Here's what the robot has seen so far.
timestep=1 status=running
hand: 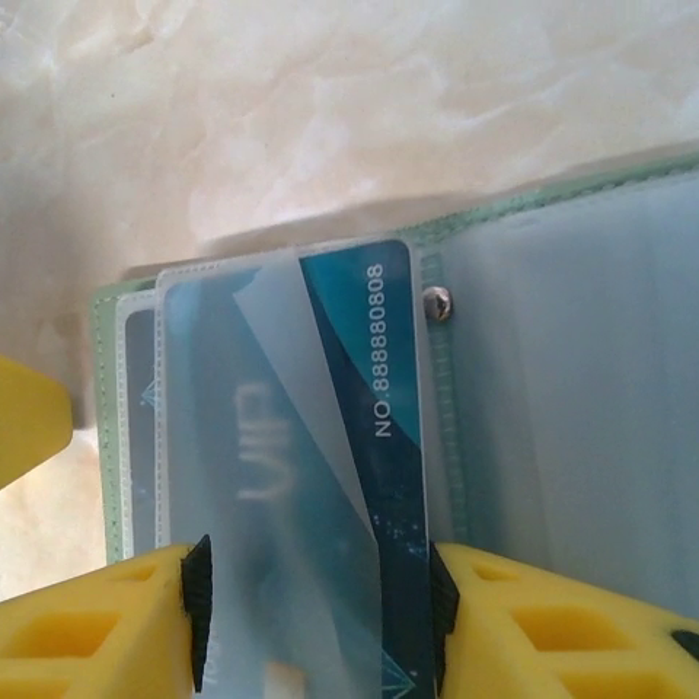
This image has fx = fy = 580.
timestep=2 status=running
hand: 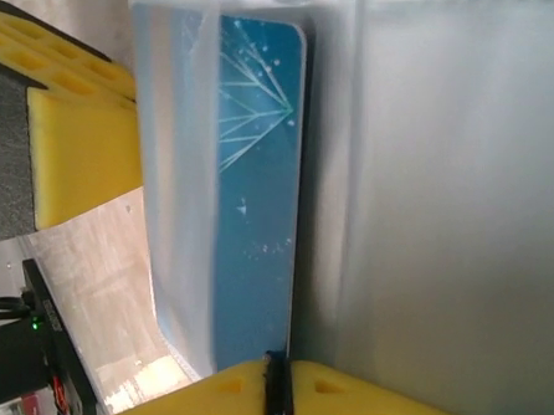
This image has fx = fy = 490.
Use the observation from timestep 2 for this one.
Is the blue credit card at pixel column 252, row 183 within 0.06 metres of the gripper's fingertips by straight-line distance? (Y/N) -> Y.
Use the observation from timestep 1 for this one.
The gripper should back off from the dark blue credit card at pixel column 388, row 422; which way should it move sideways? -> Left.
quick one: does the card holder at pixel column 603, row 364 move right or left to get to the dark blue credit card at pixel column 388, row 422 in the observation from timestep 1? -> Left.
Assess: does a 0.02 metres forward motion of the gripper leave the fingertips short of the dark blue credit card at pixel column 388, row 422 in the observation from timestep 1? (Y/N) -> N.
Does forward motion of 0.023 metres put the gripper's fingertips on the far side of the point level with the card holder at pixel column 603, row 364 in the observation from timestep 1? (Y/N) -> Y.
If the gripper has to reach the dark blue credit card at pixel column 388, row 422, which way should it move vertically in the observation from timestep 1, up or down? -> Up.
